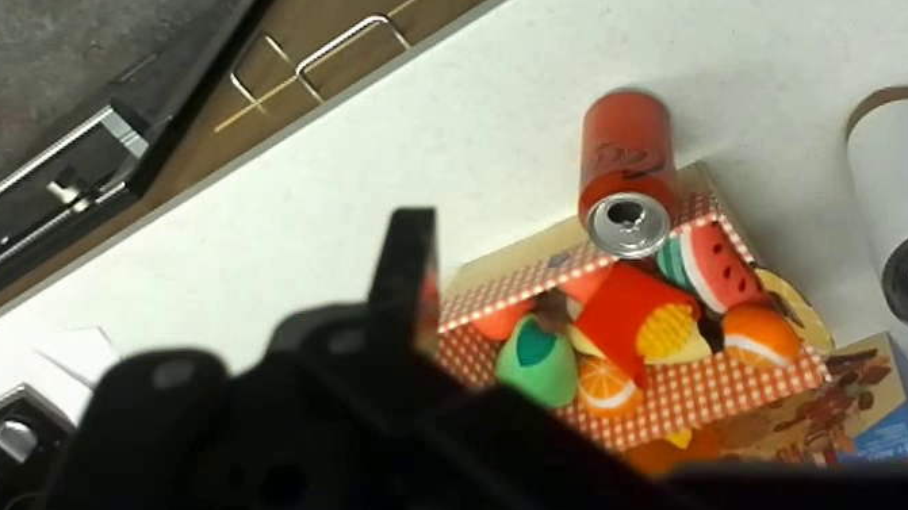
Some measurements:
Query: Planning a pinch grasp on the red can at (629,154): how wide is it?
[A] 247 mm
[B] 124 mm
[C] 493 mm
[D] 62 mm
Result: [D]
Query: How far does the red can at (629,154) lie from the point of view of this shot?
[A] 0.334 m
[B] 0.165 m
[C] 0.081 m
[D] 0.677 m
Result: [D]
